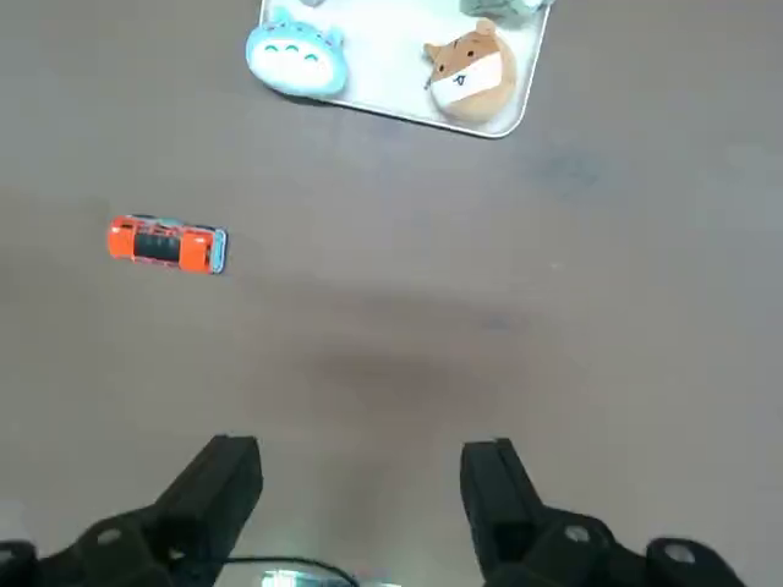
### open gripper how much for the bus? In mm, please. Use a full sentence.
A gripper closing on the bus needs an opening of about 50 mm.

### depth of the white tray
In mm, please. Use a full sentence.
In this image, the depth of the white tray is roughly 534 mm.

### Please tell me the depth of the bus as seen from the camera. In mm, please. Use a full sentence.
The bus lies at roughly 509 mm from the camera.

